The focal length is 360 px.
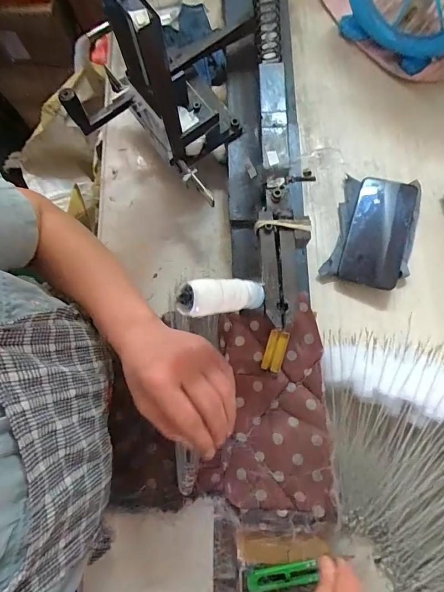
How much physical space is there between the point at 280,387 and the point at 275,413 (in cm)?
2.9

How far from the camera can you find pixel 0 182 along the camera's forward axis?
12.79 inches

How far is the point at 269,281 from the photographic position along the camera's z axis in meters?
0.336

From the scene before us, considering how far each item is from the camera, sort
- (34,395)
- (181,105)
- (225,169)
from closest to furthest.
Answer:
(34,395) < (181,105) < (225,169)

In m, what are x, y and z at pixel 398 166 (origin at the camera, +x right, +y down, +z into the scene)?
(0.271, -0.198, 0.544)

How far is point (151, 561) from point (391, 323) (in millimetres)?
432

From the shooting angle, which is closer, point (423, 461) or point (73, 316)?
point (73, 316)

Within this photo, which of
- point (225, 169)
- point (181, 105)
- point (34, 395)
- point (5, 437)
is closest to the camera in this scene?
point (5, 437)

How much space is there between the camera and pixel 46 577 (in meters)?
0.251

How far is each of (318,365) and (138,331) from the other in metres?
0.219

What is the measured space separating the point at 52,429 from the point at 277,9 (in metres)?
0.500

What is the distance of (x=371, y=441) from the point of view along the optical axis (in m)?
0.433

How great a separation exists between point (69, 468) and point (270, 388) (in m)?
0.229

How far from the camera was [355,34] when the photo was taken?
0.580 metres

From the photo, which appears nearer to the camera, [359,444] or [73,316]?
[73,316]

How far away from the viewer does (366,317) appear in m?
0.502

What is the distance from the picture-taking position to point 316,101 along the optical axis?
0.563 metres

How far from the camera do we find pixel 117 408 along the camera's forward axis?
45.5 centimetres

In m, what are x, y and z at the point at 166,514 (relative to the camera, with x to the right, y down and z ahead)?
(-0.067, 0.268, 0.435)

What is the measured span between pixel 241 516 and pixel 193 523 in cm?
7.9

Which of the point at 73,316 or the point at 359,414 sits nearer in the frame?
the point at 73,316

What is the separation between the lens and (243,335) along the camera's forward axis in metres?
0.438

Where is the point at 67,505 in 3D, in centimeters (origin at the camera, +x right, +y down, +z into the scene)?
(-11.8, 16.0, 27.1)
